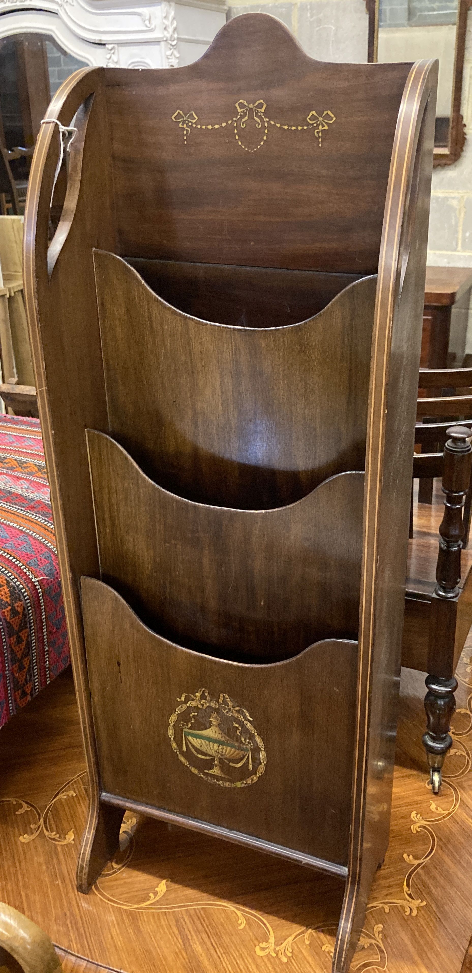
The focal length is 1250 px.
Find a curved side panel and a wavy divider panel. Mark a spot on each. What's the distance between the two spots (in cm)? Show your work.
Curved side panel: pixel (70, 366), depth ≈ 140.8 cm
Wavy divider panel: pixel (225, 733), depth ≈ 149.3 cm
Gap in the image plane ≈ 46.4 cm
Depth gap = 149.3 - 140.8 = 8.5 cm
Straight-line distance = sqrt(gap in the image plane^2 + depth gap^2) = sqrt(46.4^2 + 8.5^2) = 47.2 cm
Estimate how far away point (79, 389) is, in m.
1.427
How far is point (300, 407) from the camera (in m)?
1.355
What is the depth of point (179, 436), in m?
1.437
